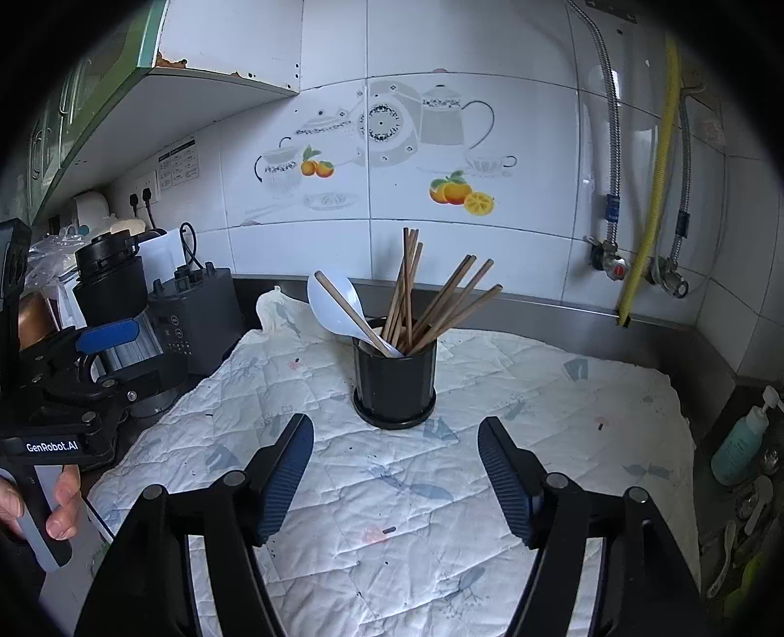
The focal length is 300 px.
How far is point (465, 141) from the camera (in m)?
0.363
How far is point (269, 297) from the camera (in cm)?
53.2
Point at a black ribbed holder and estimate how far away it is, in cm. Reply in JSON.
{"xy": [393, 394], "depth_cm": 34.7}
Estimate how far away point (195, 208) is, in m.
0.531
